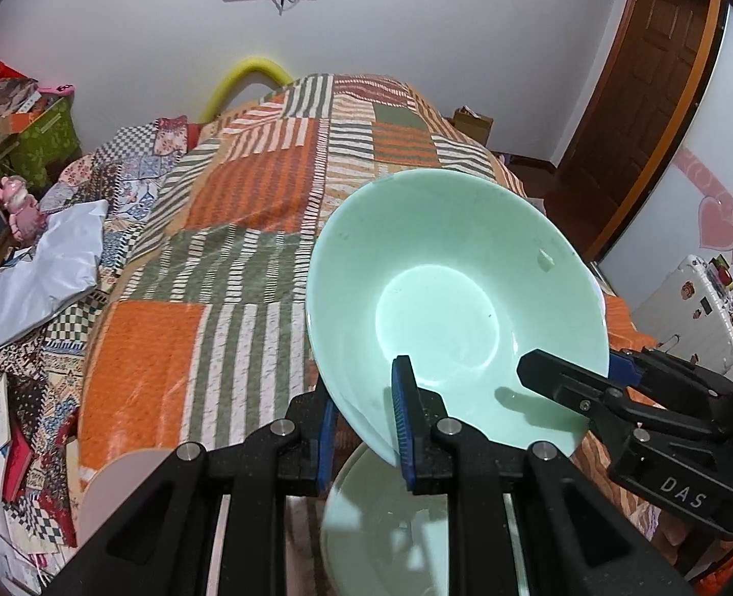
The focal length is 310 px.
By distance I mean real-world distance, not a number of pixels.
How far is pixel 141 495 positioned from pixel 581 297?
0.633ft

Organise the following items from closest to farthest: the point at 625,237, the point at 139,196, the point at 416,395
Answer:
1. the point at 416,395
2. the point at 139,196
3. the point at 625,237

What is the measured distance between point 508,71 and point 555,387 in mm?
1974

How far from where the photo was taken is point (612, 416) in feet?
0.263

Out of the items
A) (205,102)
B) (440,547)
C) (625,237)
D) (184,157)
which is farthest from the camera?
(205,102)

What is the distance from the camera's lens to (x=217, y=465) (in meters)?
0.065

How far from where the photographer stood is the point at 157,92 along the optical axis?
0.986 m

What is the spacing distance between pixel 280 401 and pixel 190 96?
1535 millimetres

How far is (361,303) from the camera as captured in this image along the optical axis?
0.139 m

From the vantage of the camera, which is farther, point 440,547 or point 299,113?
point 299,113

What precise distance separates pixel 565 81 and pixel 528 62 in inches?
15.43

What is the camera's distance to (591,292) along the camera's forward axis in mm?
133

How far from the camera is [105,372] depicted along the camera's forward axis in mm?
213

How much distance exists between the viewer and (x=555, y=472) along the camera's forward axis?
0.056 meters

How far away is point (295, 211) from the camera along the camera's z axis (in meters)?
0.389

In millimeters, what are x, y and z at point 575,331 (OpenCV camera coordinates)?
(109, 19, 136)

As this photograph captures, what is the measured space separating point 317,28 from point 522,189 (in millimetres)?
1193

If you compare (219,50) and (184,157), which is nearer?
(184,157)

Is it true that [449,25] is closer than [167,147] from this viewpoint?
No

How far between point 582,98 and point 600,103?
0.161m

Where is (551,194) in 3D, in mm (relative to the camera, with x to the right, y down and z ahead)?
(1289, -711, 1826)

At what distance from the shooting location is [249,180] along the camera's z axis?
0.399m

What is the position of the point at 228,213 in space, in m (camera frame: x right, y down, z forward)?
(-0.176, -0.107, 0.364)
